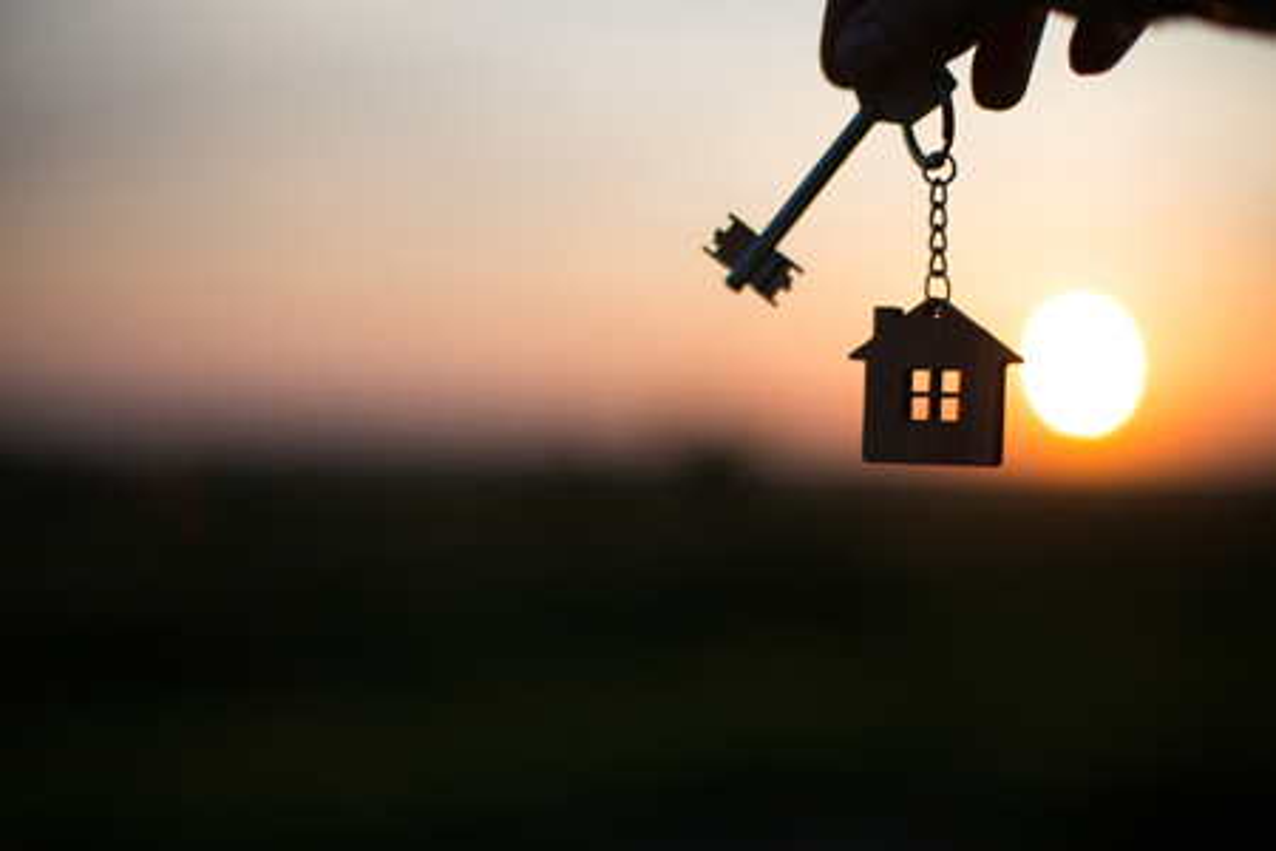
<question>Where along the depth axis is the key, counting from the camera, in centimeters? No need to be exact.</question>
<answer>Depth: 37 cm.</answer>
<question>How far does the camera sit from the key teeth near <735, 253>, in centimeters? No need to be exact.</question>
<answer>39 cm, roughly.</answer>
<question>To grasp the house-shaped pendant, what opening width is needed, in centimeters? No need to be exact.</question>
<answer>Looks like 4 cm.</answer>
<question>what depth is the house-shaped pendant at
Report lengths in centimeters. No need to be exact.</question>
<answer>The camera is 40 cm from the house-shaped pendant.</answer>
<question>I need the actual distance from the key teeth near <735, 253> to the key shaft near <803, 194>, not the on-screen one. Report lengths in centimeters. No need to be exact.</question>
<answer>Roughly 2 cm.</answer>
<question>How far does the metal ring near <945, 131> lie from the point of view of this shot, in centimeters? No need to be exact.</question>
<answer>37 cm, roughly.</answer>
